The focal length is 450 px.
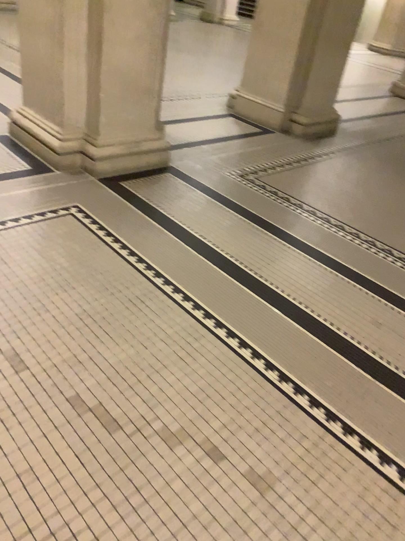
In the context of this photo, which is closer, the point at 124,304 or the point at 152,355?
the point at 152,355

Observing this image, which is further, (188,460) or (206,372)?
(206,372)

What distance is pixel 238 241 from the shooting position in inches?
112

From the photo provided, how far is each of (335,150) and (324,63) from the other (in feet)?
2.95

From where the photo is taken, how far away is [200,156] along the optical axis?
403 cm

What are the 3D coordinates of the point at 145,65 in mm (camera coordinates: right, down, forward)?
(-406, -1435, 3236)

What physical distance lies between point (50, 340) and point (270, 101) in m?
3.99

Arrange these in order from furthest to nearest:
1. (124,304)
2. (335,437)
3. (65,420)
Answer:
(124,304) → (335,437) → (65,420)

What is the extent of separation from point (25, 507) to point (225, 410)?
0.76 metres

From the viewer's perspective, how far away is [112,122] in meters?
3.27

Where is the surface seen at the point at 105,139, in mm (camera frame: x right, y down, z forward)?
(-707, -917, 3291)

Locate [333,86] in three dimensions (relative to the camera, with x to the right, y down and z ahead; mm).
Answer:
(1440, -1946, 4910)

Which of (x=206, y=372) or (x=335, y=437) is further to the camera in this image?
(x=206, y=372)

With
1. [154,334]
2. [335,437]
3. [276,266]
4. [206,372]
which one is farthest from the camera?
[276,266]

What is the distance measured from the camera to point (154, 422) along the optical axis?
164 cm

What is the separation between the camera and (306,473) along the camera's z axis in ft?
5.15

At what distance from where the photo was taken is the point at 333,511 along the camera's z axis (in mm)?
1467

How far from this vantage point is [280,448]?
64.6 inches

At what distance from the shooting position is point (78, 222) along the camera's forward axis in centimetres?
275

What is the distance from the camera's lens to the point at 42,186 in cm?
308

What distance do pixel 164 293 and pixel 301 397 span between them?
2.77 feet

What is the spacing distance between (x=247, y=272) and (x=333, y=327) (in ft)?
1.88

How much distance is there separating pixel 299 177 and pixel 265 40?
6.03 feet
